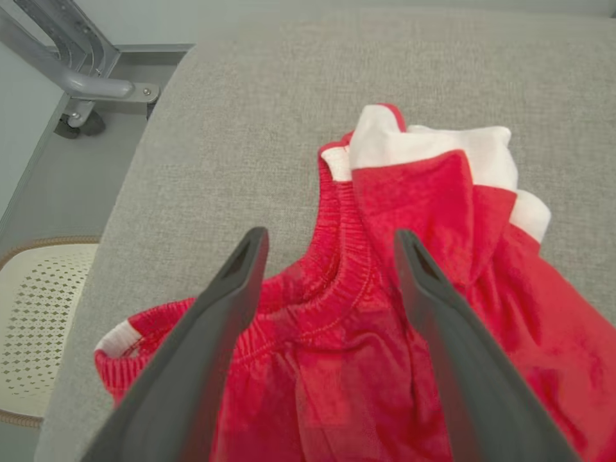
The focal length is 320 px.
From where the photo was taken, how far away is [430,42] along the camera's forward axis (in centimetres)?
21.1

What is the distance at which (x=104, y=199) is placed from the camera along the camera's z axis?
0.693 metres

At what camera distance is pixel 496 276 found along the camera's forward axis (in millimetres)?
124

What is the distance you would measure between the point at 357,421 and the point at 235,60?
25.6 centimetres

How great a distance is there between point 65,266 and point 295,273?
22.46 inches

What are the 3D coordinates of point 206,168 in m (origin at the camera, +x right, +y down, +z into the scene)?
(-0.068, -0.042, 0.211)

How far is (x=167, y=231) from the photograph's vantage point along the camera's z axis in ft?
0.666

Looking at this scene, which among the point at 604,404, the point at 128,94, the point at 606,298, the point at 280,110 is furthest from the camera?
the point at 128,94

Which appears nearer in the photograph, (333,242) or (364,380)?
(364,380)

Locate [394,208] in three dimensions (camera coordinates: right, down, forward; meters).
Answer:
(0.039, -0.010, 0.138)

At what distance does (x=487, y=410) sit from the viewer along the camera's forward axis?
0.056 metres

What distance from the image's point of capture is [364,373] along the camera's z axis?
12.8 cm

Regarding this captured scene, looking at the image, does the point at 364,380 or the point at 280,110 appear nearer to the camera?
the point at 364,380

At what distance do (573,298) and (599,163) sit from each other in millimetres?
93

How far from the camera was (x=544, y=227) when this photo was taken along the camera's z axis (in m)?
0.136

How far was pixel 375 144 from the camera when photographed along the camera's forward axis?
13.6 centimetres

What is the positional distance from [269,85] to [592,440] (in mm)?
255

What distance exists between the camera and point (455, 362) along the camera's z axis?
66 millimetres

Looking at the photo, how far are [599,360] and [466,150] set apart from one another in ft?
0.319

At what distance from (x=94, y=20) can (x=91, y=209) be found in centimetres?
40.8

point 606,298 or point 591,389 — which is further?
point 606,298

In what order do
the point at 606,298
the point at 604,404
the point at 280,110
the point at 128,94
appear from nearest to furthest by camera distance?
the point at 604,404 < the point at 606,298 < the point at 280,110 < the point at 128,94

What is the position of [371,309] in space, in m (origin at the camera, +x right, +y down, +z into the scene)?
(0.027, 0.033, 0.132)
